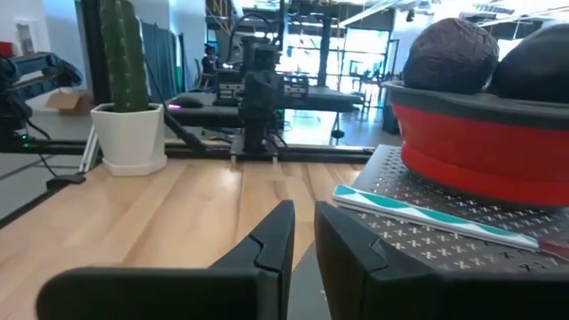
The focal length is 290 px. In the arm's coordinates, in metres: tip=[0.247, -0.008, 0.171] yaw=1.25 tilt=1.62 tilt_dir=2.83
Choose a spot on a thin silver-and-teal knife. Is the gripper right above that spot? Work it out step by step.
Thin silver-and-teal knife: pixel (427, 216)
Where the gripper would land: (299, 303)
Offset right in the picture: about 0.083 m
Offset up in the picture: about 0.064 m
Picture right, in the arm's axes = (cos(yaw), sin(yaw)) = (cos(1.25), sin(1.25)) = (0.315, 0.949)
Picture up, in the arm's axes = (-sin(yaw), cos(yaw)) = (-0.949, 0.315)
Move = offset right * picture right + offset up * picture up = 0.083 * (0.315, 0.949) + 0.064 * (-0.949, 0.315) = (-0.035, 0.099) m
New position = tip + move = (0.247, -0.008) + (-0.035, 0.099) = (0.212, 0.091) m
Length of the move = sqrt((-0.035)^2 + 0.099^2) = 0.105 m
Lined up (within 0.02 m)? 0.105 >= 0.02, so no
